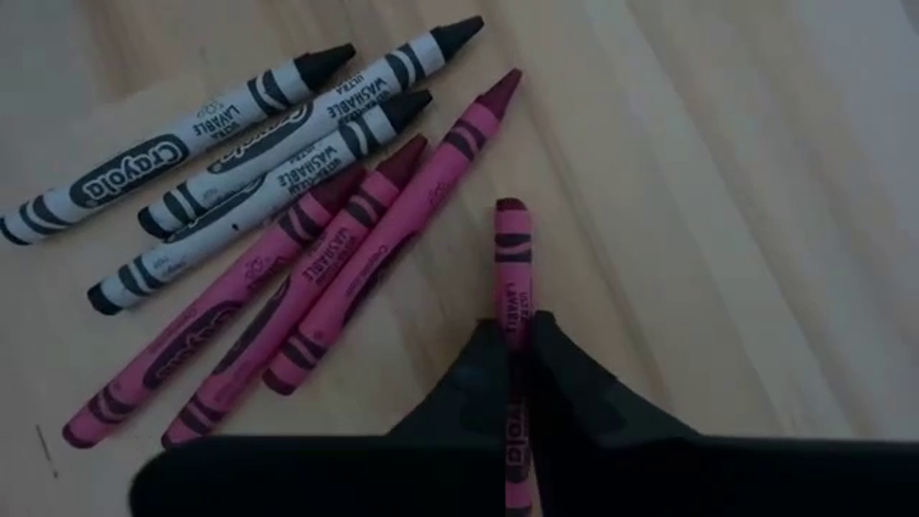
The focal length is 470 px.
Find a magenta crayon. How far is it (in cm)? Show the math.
Location: (448, 164)
Endpoints: (273, 390), (519, 72)
Apparent span = sqrt((519 - 273)^2 + (390 - 72)^2) = 402 px
Actual span: about 9.1 cm
Depth = focal length * actual span / apparent span = 470 * 9.1 / 402 = 10.6 cm
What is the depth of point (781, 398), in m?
0.107
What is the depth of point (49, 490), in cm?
11.3
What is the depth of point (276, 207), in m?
0.107
